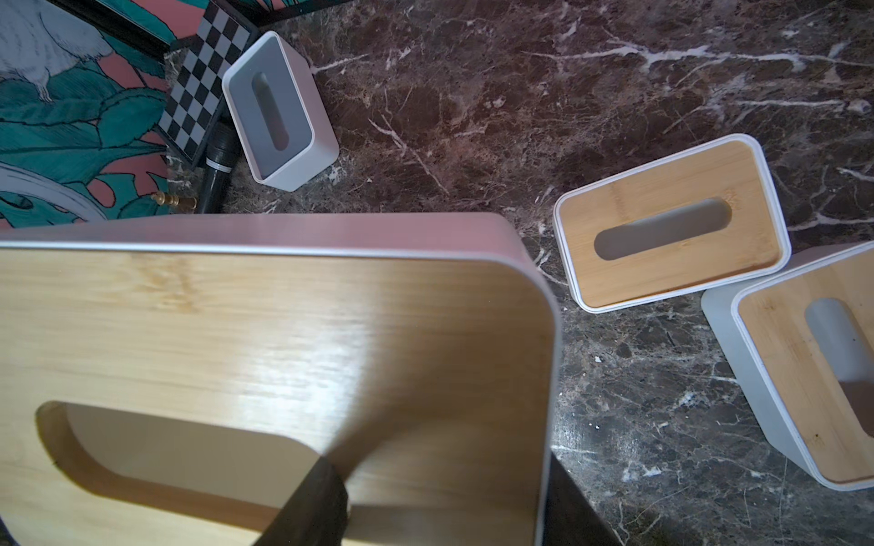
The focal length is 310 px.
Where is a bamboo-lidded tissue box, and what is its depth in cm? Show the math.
Position in the image: (678, 226)
Opposite edges: (652, 162), (687, 292)
Apparent size = sqrt((687 - 652)**2 + (292 - 162)**2) = 135 px
Physical size ~ 12.4 cm
Distance = focal length * physical size / apparent size = 310 * 12.4 / 135 = 28.5 cm
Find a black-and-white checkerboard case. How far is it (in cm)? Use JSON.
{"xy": [195, 107], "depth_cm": 52.7}
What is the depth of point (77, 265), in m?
0.078
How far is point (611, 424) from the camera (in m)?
0.375
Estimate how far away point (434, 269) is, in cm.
6.1
